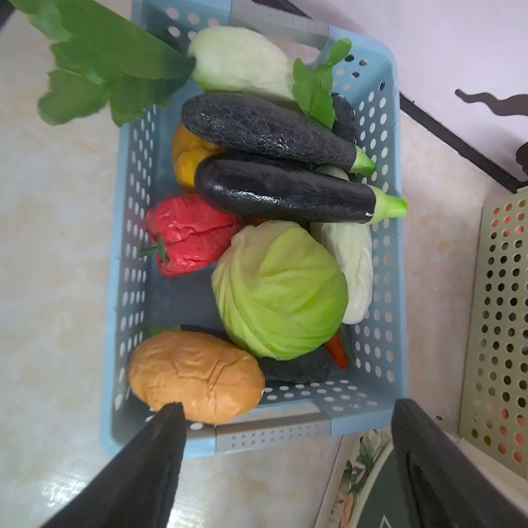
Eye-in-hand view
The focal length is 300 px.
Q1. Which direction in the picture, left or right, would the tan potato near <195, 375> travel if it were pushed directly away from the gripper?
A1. Left

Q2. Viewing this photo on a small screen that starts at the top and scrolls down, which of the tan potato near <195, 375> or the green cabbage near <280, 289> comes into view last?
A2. The tan potato

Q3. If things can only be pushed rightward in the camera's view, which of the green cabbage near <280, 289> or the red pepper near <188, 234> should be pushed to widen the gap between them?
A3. The green cabbage

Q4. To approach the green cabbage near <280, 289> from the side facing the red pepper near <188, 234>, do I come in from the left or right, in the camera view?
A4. Left

